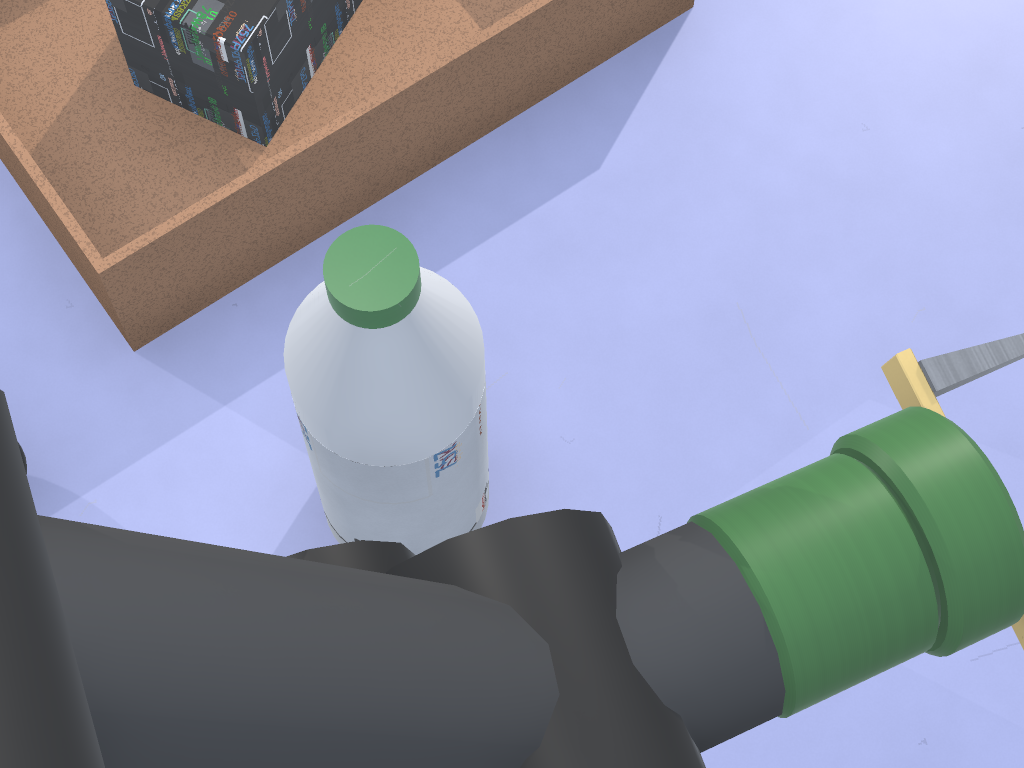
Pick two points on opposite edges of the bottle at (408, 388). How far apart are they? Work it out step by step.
True size ≈ 6.6 cm
Endpoints: (291, 393), (485, 386)
Size in the image = √((485 - 291)² + (393 - 386)²) = 194 px
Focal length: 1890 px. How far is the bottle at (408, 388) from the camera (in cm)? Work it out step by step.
Distance from the camera = focal length · true size / size in the image = 1890 · 6.6 / 194 = 64.3 cm
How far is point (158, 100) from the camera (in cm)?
85.0
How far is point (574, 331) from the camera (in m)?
0.81
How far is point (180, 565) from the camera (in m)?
0.46
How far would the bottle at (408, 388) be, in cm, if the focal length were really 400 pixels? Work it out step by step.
Distance from the camera = focal length · true size / size in the image = 400 · 6.6 / 194 = 13.6 cm
